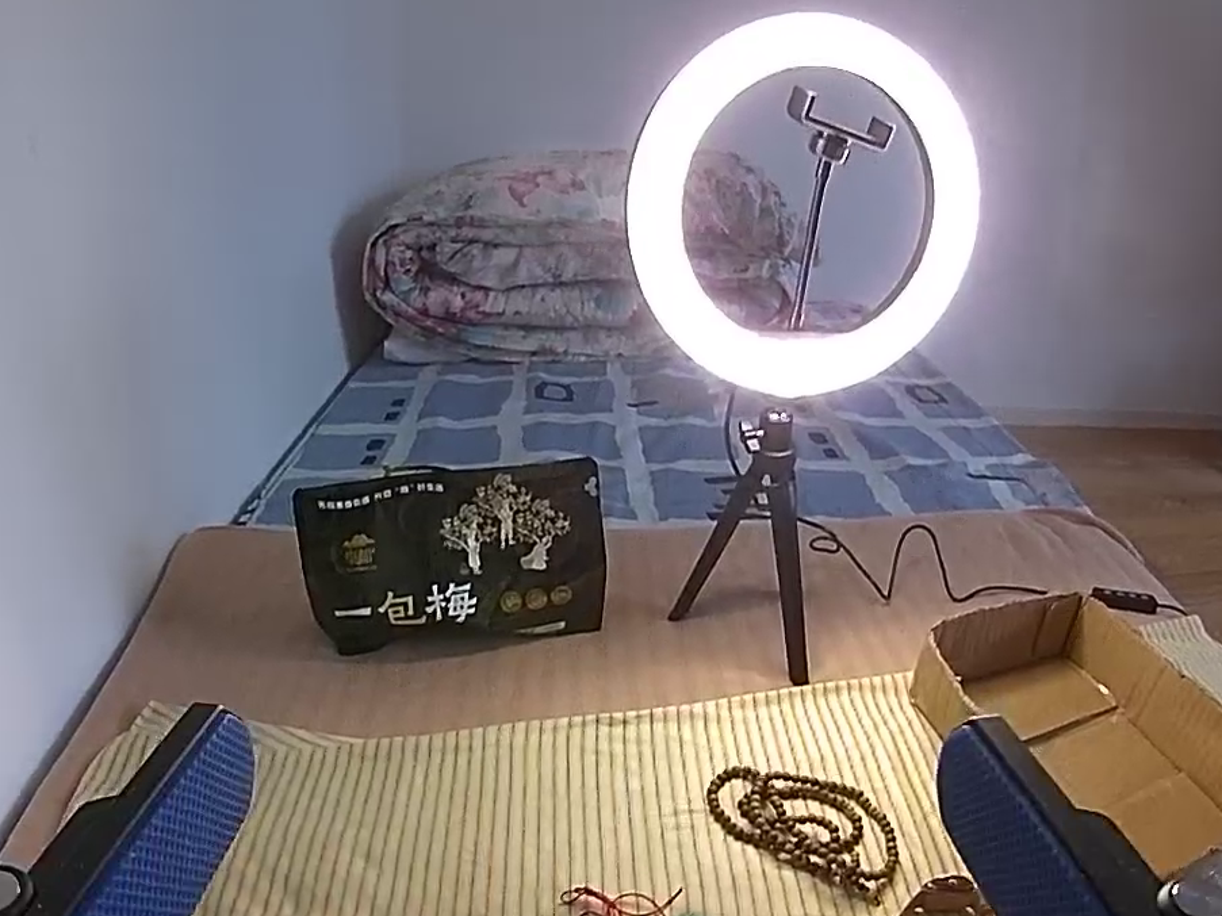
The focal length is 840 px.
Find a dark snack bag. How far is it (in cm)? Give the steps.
Location: (414, 551)
Opposite edges: (302, 569), (602, 540)
Size in the image = √((602 - 302)² + (569 - 540)²) = 301 px
Physical size ≈ 23.3 cm
Depth = focal length · physical size / size in the image = 840 · 23.3 / 301 = 65.0 cm
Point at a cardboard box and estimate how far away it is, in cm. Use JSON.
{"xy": [1121, 728], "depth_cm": 51.2}
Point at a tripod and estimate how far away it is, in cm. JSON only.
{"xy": [835, 142], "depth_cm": 48.8}
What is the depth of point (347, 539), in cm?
60.9
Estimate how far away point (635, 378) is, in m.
1.283
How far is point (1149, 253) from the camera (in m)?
1.754
